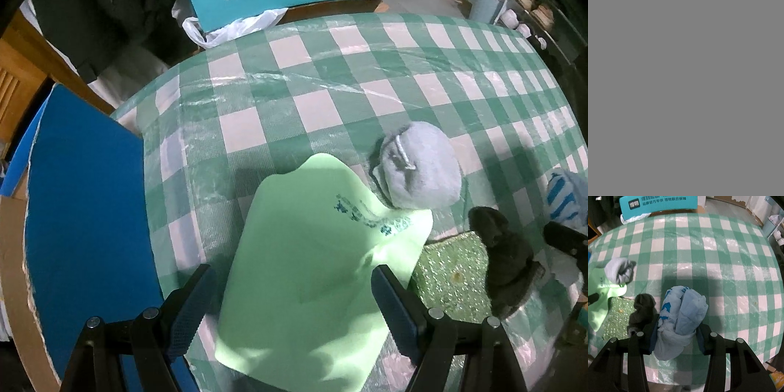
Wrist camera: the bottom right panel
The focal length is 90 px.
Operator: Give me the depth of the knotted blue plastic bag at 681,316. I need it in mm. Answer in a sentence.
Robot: Along the camera's viewing axis, the knotted blue plastic bag at 681,316 is 84 mm out.
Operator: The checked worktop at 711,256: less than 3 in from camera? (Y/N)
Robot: N.
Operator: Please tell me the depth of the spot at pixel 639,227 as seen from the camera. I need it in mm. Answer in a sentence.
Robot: The estimated depth of the spot at pixel 639,227 from the camera is 183 mm.
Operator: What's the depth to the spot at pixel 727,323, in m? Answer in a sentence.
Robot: In this image, the depth of the spot at pixel 727,323 is roughly 0.156 m.
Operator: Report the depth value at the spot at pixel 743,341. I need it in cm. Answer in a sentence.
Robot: The spot at pixel 743,341 is at a depth of 6.5 cm.
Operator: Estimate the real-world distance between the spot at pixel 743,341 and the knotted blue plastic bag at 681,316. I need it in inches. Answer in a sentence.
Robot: The direct distance between the spot at pixel 743,341 and the knotted blue plastic bag at 681,316 works out to 2.5 in.
